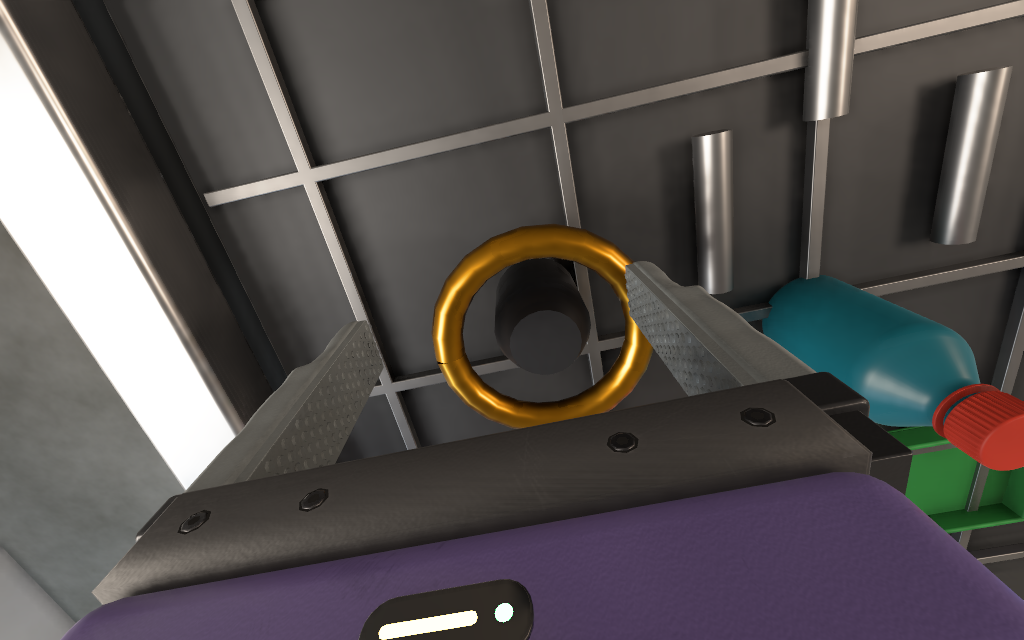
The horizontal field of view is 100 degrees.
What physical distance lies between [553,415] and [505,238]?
0.329 feet

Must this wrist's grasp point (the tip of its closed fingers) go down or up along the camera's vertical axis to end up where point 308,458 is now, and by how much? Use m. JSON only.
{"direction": "down", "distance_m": 0.040}

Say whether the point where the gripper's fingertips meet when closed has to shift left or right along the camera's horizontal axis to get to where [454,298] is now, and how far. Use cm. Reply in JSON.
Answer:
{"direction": "left", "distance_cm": 2.2}

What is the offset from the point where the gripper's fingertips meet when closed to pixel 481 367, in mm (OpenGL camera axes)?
(-15, -32, -102)

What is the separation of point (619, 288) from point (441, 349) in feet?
0.303

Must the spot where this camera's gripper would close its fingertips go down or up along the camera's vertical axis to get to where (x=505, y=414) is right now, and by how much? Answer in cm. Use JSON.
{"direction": "down", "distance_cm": 5.2}

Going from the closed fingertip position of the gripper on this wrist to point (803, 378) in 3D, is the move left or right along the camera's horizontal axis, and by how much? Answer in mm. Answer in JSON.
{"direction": "right", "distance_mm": 63}

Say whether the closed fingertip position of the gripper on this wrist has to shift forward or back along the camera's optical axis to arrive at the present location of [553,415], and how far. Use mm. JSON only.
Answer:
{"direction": "forward", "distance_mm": 49}

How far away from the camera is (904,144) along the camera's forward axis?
24.6 cm

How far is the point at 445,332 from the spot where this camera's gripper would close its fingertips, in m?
0.039

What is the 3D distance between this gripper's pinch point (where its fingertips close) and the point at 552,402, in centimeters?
7.9

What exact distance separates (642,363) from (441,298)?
0.351 ft

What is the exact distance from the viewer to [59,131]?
19.4 centimetres

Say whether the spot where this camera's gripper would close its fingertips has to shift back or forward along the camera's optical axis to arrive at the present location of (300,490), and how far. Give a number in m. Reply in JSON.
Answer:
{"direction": "back", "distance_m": 0.113}

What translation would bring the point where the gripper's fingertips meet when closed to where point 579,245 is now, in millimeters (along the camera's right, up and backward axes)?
(36, 33, -11)

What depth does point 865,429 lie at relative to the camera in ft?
0.241

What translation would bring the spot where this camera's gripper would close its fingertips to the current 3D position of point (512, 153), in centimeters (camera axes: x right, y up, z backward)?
(0.6, 9.3, -5.8)

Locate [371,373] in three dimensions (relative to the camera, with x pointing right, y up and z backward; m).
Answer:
(-0.057, -0.022, -0.176)

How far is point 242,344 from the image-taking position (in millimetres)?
277

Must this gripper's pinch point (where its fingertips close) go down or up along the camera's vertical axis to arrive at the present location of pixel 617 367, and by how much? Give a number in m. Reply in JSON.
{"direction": "down", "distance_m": 0.026}
